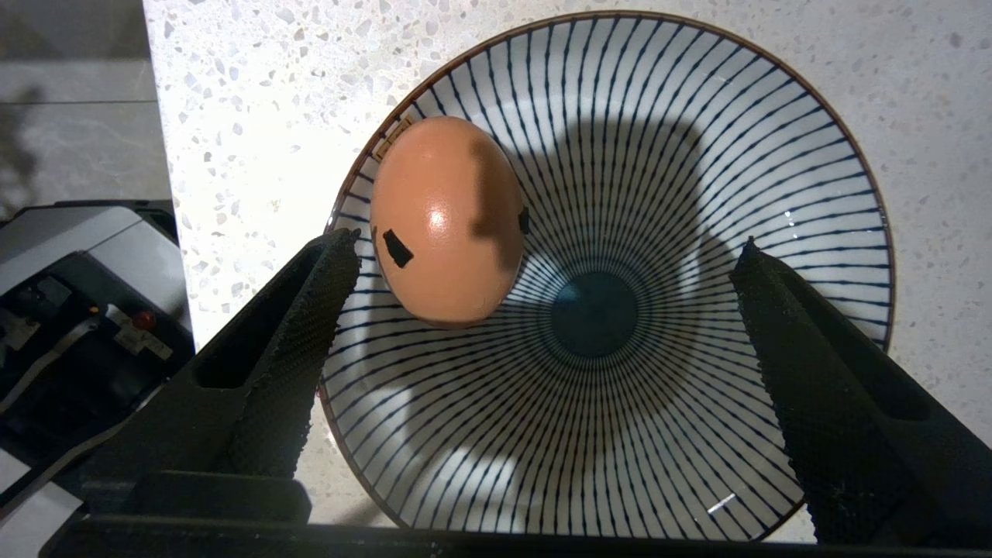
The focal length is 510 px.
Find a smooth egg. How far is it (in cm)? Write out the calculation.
Location: (446, 220)
Endpoints: (448, 116), (448, 325)
Size in the image = 325 - 116 = 209 px
True size ≈ 5.4 cm
Distance = focal length · true size / size in the image = 510 · 5.4 / 209 = 13.2 cm
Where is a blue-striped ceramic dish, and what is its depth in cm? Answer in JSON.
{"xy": [697, 155], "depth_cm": 15.6}
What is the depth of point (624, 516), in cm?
17.4
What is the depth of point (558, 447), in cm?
17.5
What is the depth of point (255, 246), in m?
0.165
